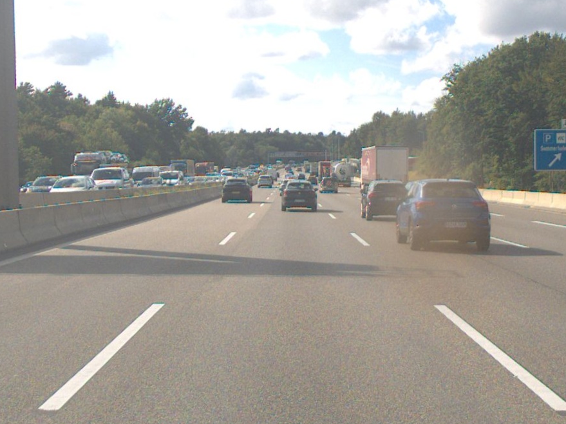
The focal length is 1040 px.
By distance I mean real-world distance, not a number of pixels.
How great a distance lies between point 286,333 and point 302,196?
39003 mm

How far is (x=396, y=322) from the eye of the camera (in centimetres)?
1144

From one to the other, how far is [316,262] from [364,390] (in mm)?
11781

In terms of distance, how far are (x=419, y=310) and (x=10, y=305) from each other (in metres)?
5.02

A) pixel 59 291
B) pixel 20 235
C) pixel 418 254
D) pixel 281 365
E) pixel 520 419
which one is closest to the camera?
pixel 520 419

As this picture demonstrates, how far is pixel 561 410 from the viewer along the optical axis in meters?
6.96

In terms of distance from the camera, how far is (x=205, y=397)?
744 centimetres

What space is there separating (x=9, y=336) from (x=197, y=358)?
7.66 feet

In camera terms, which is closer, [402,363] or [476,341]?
[402,363]

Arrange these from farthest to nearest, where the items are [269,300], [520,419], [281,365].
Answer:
[269,300] → [281,365] → [520,419]

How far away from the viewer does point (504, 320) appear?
37.5 ft

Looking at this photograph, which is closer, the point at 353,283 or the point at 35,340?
the point at 35,340

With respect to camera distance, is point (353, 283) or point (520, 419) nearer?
point (520, 419)

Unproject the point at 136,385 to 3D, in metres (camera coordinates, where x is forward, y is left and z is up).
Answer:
(7.82, 1.09, -1.23)

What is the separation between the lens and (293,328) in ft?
35.7

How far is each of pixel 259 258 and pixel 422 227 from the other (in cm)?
373

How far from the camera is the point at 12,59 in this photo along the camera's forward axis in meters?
25.3

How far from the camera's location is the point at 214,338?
33.6ft

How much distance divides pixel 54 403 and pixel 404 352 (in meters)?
3.43

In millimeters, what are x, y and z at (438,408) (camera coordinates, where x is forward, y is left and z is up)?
(7147, -1071, -1286)

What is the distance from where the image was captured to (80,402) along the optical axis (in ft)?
23.6

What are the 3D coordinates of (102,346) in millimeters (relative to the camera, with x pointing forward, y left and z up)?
(9783, 1676, -1194)

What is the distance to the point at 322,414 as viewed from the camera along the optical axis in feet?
22.7
